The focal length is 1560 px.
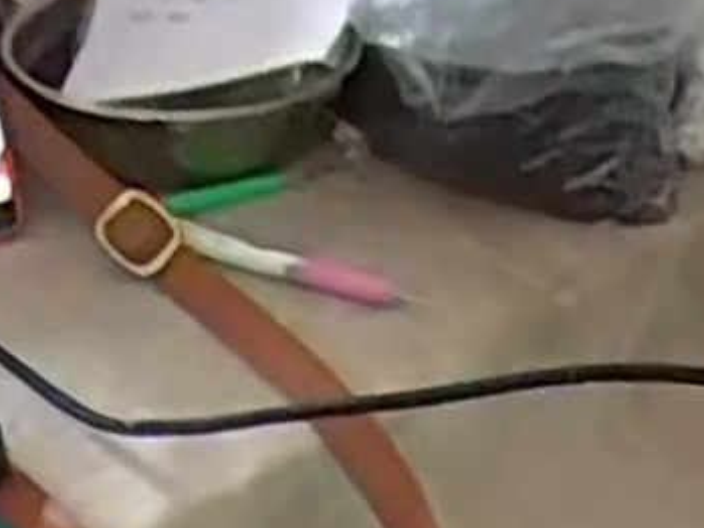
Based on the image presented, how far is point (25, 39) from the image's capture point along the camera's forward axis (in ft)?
2.354

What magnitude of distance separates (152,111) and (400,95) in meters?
0.105

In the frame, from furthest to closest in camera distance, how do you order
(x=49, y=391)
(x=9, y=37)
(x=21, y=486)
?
1. (x=9, y=37)
2. (x=49, y=391)
3. (x=21, y=486)

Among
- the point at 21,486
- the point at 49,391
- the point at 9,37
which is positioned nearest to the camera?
the point at 21,486

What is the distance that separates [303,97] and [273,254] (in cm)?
7.1

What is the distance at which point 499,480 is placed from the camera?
2.168 ft

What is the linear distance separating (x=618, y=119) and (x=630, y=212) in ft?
0.143

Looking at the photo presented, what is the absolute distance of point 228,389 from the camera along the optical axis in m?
0.575

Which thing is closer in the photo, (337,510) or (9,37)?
(337,510)

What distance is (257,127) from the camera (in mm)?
667

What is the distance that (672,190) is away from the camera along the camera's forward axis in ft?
2.235

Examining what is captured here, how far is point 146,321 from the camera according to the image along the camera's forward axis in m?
0.612

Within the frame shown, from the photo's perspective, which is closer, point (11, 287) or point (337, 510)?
point (337, 510)

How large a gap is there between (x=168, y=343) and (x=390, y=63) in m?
0.160

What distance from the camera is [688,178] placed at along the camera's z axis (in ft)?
2.257

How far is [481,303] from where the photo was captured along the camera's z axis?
24.01 inches

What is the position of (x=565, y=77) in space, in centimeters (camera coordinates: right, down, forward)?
(8.7, -7.6, 63.4)

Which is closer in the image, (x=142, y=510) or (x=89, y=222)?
(x=142, y=510)

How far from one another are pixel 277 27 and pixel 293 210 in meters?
0.104

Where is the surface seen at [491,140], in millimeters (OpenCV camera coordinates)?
(58, -52, 651)

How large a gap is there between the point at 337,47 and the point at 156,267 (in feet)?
0.425

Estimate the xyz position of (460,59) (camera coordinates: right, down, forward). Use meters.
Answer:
(0.045, -0.084, 0.642)

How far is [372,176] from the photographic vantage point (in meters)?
0.679
